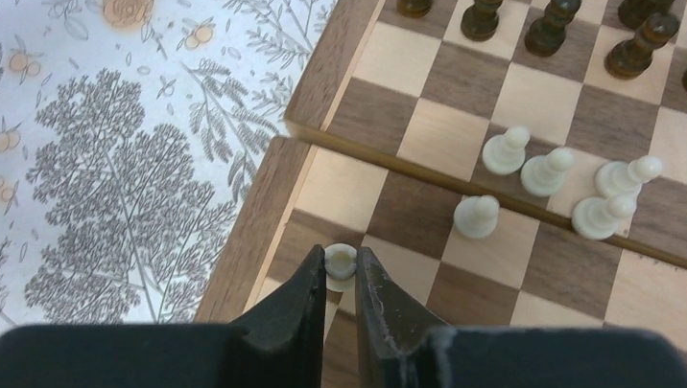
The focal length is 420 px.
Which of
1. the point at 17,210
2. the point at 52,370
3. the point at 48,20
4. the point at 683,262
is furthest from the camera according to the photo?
the point at 48,20

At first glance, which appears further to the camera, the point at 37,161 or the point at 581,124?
the point at 37,161

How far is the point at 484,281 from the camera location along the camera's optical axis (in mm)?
154

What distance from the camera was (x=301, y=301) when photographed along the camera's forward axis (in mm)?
92

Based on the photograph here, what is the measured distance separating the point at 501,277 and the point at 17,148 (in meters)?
0.24

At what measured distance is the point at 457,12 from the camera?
0.19m

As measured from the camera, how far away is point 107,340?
0.03m

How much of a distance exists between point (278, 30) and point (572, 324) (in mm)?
193

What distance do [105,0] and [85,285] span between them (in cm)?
16.1

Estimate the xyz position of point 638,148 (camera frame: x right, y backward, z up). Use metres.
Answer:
(0.116, -0.162, 0.018)

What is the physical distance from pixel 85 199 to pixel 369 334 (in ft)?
0.62

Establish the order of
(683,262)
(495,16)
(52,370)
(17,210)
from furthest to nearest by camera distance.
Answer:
(17,210) > (495,16) > (683,262) > (52,370)

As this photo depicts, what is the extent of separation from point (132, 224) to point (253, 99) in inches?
3.38

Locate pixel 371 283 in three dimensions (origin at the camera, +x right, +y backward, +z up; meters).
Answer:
(0.007, -0.103, -0.022)

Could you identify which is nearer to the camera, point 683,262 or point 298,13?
point 683,262

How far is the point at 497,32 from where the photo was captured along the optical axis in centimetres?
18.2

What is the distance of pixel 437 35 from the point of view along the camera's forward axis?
0.602 ft

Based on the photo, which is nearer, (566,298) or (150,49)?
(566,298)

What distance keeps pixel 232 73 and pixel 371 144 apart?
0.09 metres

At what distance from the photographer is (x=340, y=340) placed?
154mm

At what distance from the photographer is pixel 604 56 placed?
174 mm

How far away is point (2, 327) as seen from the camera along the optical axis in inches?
7.55

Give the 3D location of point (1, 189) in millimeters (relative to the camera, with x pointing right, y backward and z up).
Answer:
(-176, -212, 2)
